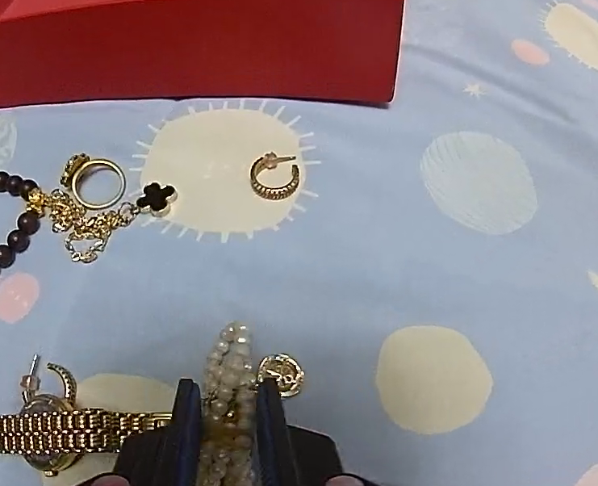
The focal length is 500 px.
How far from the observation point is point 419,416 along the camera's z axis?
130 millimetres

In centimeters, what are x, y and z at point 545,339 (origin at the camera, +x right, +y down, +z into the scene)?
(7.9, 2.9, 14.2)

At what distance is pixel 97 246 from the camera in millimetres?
160

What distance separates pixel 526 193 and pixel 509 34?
0.11m

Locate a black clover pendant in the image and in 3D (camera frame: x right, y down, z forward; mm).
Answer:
(162, 199), at (-47, -15, 167)

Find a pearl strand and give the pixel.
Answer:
(226,433)

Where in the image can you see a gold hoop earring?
[273,178]

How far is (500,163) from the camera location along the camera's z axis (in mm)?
181

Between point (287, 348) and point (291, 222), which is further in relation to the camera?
point (291, 222)

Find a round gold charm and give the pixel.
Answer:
(280,374)

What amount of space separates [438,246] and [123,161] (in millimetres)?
119

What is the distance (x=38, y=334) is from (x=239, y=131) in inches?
4.10

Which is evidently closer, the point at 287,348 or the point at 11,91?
the point at 287,348

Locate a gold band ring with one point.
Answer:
[97, 182]

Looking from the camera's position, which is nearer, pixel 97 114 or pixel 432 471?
pixel 432 471

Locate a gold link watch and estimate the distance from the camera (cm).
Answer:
(64, 433), 11.8 cm

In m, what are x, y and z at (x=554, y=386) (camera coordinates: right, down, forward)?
(0.080, 0.042, 0.134)

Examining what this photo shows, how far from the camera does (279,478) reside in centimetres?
8.1

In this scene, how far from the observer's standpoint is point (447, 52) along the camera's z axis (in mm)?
214

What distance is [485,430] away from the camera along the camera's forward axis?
12.7 centimetres

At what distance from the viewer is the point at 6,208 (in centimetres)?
17.1

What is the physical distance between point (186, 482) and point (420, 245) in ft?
0.35

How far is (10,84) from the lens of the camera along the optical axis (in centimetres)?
18.9
